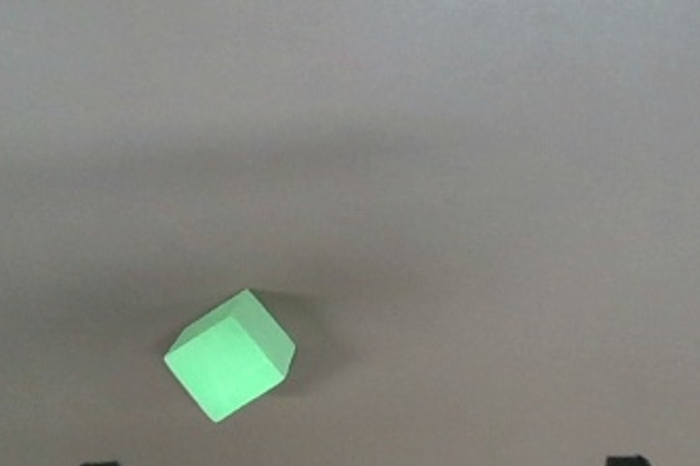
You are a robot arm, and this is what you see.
(1) How wide is the green block near (232, 357), so I know how far to open the claw?
Options: 3.0 in | 5.7 in
Solution: 3.0 in
(2) For this image, determine the depth of the green block near (232, 357).
Options: 21.7 in | 100.1 in | 214.8 in | 46.6 in
Solution: 21.7 in
